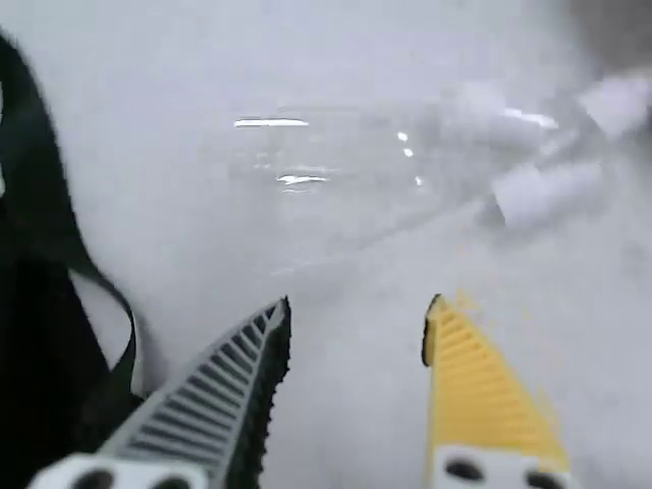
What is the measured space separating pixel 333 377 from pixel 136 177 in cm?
17.4

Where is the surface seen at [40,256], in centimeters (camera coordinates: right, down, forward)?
(-20.3, 0.7, 32.7)

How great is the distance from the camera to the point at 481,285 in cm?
19.9

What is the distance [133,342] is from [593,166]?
0.279m

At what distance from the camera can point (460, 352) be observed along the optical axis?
0.106 meters

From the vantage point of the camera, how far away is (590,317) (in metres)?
0.182

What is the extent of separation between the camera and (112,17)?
0.967ft

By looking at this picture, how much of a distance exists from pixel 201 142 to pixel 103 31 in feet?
0.370

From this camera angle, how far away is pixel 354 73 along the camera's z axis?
22.3 cm

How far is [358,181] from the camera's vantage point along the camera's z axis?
223 millimetres

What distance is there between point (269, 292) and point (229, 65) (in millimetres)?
128

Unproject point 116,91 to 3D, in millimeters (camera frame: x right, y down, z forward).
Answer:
(-135, -99, 296)

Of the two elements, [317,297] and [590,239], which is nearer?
[590,239]

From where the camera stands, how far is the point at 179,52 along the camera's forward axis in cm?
27.0

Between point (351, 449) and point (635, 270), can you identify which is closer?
point (635, 270)

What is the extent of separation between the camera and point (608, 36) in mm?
180

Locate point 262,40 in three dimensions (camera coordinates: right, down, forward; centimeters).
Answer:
(-3.5, -10.9, 24.6)

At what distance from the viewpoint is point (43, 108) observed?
1.092 feet

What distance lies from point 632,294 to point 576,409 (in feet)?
0.166

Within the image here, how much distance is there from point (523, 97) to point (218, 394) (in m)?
0.170
